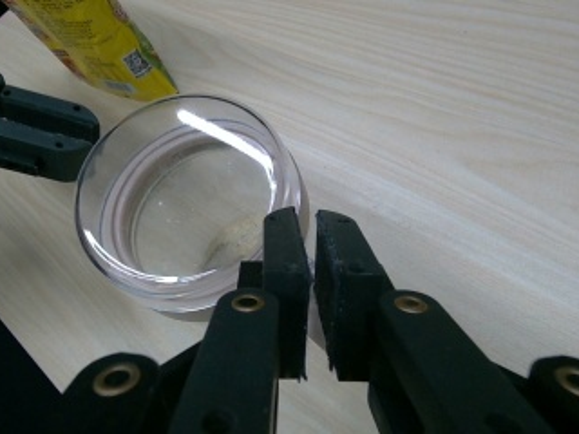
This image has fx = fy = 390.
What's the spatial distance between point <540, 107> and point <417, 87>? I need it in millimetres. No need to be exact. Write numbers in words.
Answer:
Seventy-two millimetres
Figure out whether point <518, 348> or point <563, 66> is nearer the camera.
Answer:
Point <518, 348>
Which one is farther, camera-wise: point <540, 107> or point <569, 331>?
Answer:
Point <540, 107>
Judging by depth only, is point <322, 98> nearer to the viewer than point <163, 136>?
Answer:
No
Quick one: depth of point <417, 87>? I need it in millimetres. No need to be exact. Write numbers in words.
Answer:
Two hundred sixty-one millimetres
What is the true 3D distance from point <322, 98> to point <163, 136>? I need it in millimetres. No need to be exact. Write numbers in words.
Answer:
One hundred fifty-three millimetres
